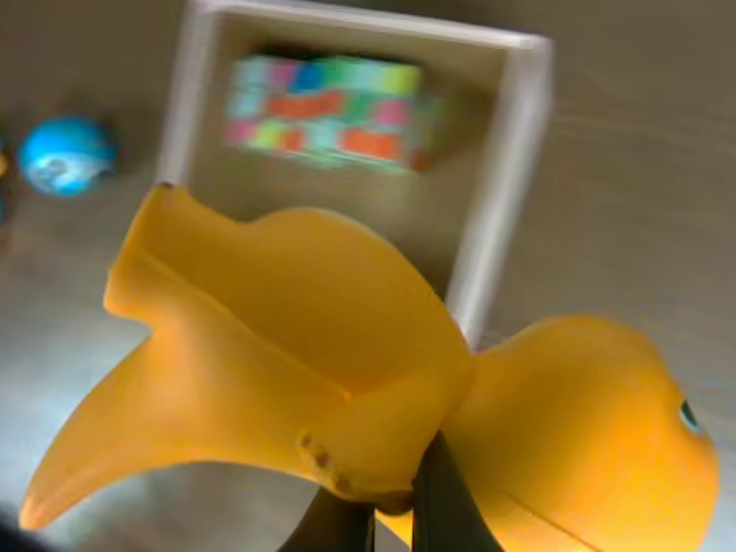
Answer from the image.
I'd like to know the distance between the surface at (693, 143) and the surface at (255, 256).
approximately 29.8 cm
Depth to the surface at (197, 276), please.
approximately 9.2 cm
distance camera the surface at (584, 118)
approximately 30.8 cm
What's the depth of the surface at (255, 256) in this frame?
approximately 9.5 cm
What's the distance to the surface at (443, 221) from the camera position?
approximately 34.1 cm
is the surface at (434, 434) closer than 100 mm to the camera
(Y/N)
Y
